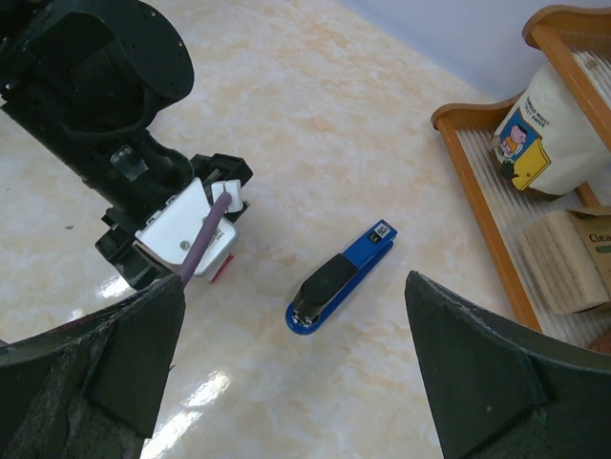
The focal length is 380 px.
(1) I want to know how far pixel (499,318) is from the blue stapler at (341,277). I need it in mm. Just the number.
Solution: 246
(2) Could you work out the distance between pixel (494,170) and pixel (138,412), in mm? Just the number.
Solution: 504
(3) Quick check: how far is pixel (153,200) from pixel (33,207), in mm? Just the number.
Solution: 237
